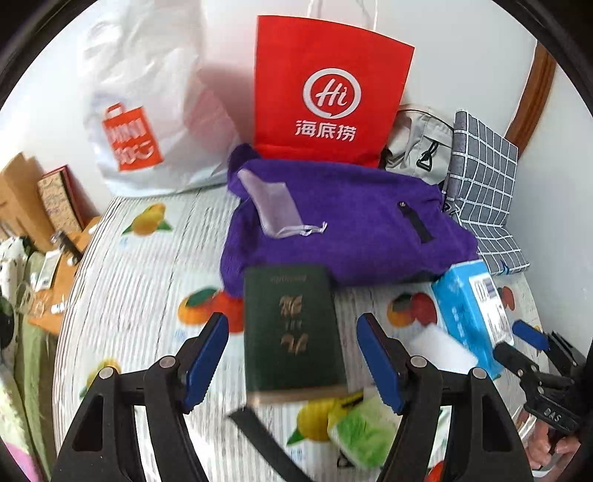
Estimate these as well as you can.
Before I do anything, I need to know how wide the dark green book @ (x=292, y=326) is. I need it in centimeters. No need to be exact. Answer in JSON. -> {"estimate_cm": 8}
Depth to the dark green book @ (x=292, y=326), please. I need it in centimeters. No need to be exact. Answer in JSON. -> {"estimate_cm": 18}
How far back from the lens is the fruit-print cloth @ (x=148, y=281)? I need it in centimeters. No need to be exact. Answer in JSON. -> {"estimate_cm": 24}
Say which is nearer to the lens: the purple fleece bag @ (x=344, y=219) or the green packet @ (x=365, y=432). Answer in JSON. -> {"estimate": "green packet"}
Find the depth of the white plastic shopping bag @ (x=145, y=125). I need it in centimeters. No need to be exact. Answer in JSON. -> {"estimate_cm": 19}
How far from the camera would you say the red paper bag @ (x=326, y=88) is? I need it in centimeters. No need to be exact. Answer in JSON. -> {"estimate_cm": 26}
